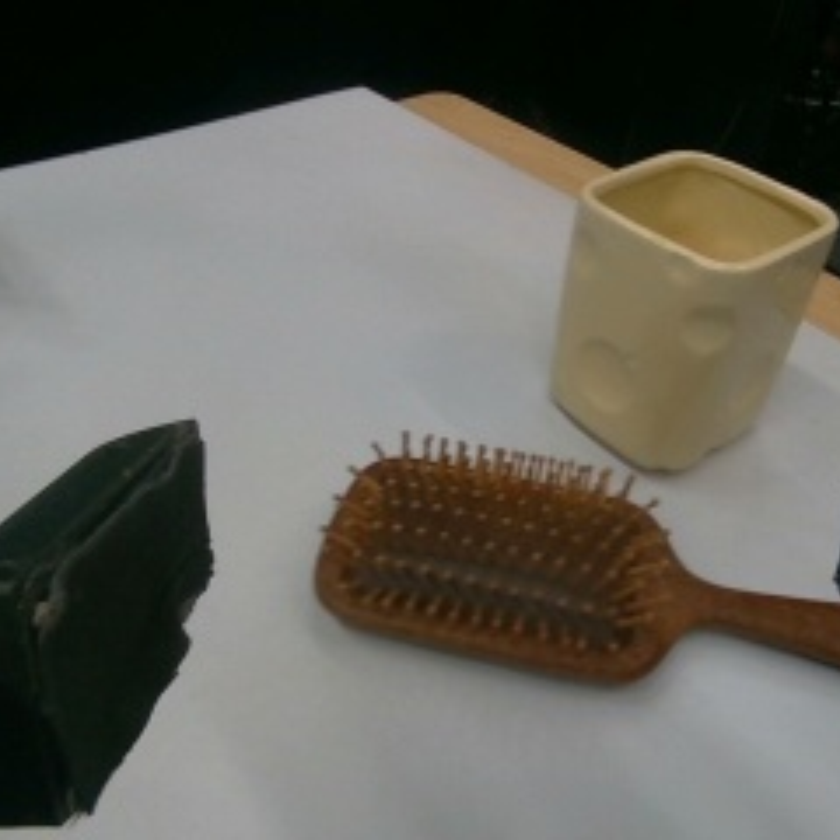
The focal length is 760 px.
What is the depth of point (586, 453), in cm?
34.7
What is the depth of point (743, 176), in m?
0.32
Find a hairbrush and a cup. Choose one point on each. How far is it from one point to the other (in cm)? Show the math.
Hairbrush: pixel (495, 558), depth ≈ 27.0 cm
Cup: pixel (680, 260), depth ≈ 26.8 cm
Difference in the image plane ≈ 12.4 cm
Depth difference = 27.0 - 26.8 = 0.2 cm
Straight-line distance = sqrt(difference in the image plane^2 + depth difference^2) = sqrt(12.4^2 + 0.2^2) = 12.4 cm
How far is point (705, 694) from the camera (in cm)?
26.1
